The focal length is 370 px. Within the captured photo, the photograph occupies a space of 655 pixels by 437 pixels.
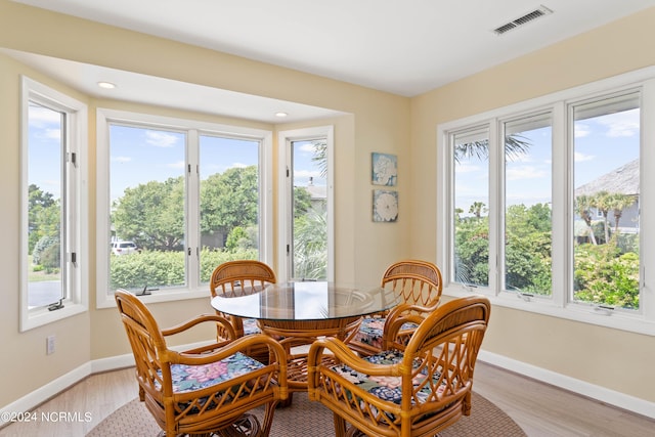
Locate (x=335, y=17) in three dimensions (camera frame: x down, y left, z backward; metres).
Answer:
(-1.39, -0.05, -2.57)

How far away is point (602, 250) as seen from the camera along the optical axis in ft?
8.92

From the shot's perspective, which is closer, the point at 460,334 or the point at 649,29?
the point at 460,334

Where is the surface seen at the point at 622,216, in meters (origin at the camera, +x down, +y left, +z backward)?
(-0.01, -2.09, -2.61)

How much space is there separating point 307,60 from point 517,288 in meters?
2.74

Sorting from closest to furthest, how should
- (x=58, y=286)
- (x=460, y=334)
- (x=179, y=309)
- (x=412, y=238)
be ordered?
(x=460, y=334) < (x=58, y=286) < (x=179, y=309) < (x=412, y=238)

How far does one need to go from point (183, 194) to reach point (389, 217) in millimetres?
2163

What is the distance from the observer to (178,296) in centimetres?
354

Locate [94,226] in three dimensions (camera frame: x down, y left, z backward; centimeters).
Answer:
(7, 201, -319)

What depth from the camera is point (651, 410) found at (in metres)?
2.39

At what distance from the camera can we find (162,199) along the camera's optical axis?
142 inches

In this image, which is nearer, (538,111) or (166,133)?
(538,111)

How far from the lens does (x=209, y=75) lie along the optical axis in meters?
3.02

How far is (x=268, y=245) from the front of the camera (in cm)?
409

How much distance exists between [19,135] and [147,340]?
196 centimetres

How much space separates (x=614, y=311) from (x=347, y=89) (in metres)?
2.94

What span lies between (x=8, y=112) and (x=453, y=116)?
3.64 meters

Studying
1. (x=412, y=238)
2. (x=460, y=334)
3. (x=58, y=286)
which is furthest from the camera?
(x=412, y=238)

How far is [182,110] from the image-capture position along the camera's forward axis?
3592mm

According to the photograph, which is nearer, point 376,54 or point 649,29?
point 649,29

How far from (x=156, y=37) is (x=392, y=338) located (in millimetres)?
2780

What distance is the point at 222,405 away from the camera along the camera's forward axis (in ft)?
5.40

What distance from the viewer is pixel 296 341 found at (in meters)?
2.42
